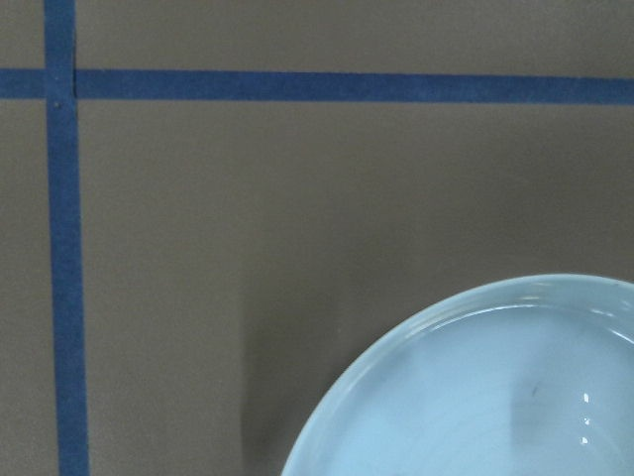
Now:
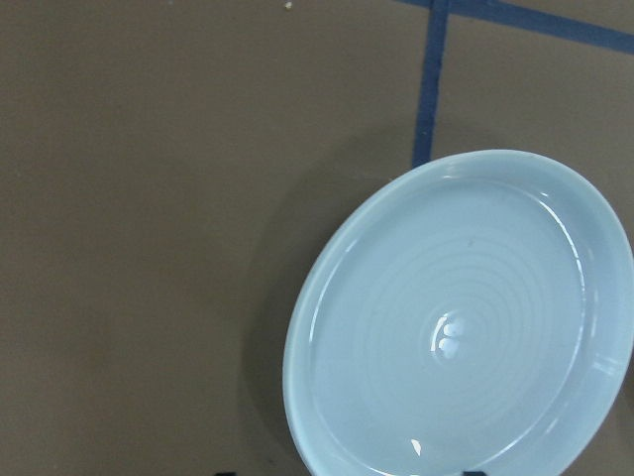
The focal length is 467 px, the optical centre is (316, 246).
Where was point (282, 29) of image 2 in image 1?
out of view
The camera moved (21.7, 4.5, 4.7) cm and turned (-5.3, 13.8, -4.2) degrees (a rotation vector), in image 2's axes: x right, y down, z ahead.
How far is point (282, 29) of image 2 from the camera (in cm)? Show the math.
In image 1: out of view, so can't triangulate
Depth by eye ≈ 19.2 cm
